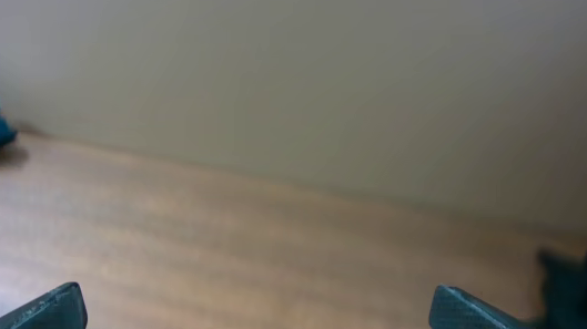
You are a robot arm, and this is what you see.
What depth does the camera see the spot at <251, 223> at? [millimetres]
504 mm

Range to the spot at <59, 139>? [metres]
0.68 m

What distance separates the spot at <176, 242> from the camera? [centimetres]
44 cm

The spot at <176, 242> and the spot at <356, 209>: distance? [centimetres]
29 cm

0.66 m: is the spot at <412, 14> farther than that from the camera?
no

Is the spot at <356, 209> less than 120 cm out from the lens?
yes

